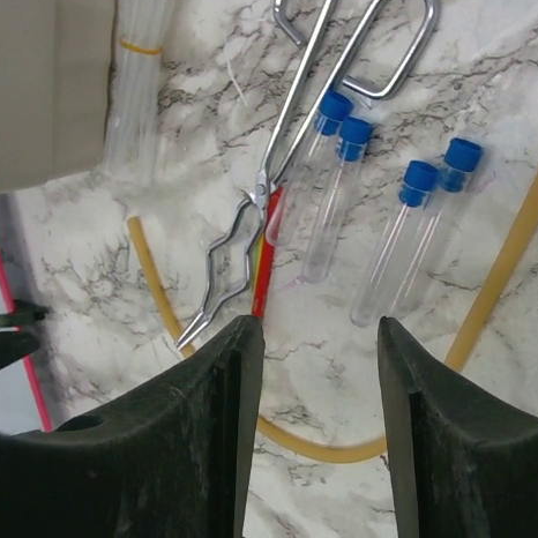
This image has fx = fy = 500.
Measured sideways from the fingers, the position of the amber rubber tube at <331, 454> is 0.3 cm to the right.
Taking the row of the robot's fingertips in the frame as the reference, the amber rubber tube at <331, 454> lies below it.
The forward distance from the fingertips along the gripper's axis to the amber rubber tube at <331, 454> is 1.9 cm.
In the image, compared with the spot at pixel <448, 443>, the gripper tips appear higher.
